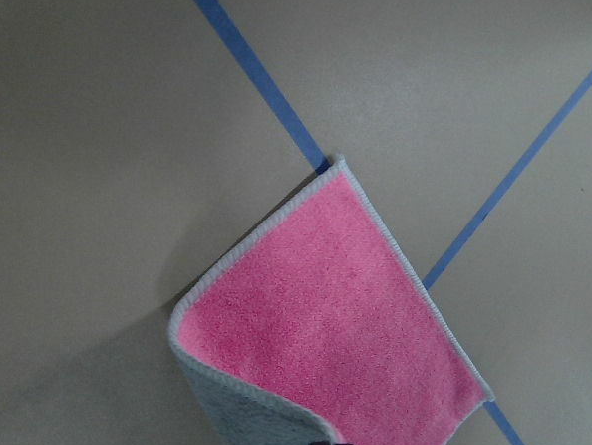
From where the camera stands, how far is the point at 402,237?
311 millimetres

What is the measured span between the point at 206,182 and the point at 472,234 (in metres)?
0.207

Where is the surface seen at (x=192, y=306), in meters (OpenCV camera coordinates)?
(-0.055, 0.045, 0.246)

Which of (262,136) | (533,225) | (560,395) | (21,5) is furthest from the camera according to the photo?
(560,395)

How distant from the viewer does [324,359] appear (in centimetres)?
29.0

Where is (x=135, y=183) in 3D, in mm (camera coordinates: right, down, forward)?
(-78, -19, 224)

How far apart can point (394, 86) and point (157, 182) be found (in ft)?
0.514

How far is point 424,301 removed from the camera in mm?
324

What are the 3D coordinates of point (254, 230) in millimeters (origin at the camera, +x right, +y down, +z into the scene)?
(-23, 5, 257)

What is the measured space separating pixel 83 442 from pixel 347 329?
0.520 ft

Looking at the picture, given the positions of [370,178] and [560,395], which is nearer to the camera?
[370,178]

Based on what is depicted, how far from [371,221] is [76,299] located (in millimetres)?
172

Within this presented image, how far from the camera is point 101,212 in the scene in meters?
0.219

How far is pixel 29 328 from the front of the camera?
212mm

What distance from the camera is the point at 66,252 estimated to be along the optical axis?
0.705 feet

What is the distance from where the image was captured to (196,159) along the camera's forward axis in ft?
0.776

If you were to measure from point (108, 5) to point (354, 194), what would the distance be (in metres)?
0.163

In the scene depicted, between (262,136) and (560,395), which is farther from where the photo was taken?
(560,395)

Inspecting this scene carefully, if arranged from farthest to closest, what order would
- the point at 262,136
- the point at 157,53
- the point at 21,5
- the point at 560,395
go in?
1. the point at 560,395
2. the point at 262,136
3. the point at 157,53
4. the point at 21,5

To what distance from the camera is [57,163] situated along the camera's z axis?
0.207 m

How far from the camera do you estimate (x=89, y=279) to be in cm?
22.1

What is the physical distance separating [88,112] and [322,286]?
0.158 m

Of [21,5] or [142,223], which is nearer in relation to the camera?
[21,5]
